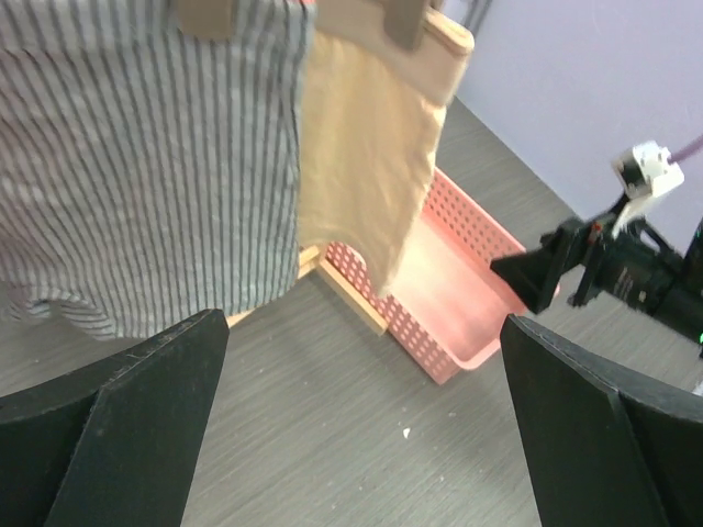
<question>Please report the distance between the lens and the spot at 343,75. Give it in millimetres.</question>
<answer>Estimated at 258 millimetres.</answer>
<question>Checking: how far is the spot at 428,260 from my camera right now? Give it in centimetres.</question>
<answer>Maybe 70.6 centimetres.</answer>
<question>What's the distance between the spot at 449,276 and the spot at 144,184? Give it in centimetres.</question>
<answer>51.7 centimetres or so.</answer>
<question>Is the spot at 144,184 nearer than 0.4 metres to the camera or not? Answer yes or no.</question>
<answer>yes</answer>
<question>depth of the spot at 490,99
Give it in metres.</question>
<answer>0.961 metres or so.</answer>
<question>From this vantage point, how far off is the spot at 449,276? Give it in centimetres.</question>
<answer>Somewhere near 69.9 centimetres.</answer>
